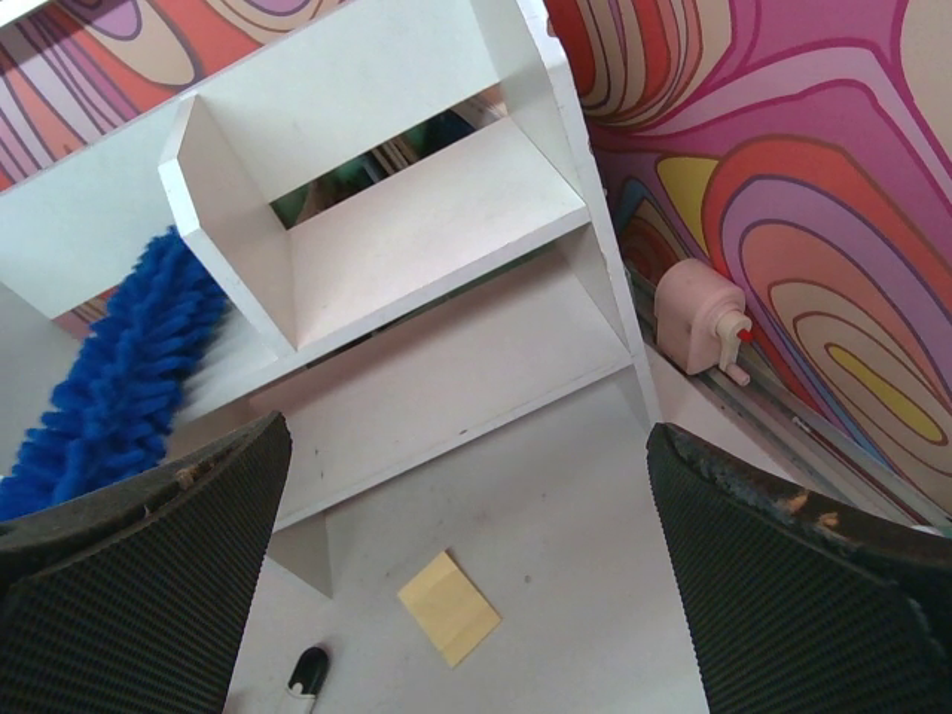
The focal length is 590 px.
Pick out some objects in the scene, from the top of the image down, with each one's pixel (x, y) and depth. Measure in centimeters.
- white shelf unit: [479, 286]; 51.4 cm
- pink pencil sharpener: [702, 323]; 48.9 cm
- blue fluffy duster: [109, 421]; 28.8 cm
- yellow sticky note: [451, 612]; 46.0 cm

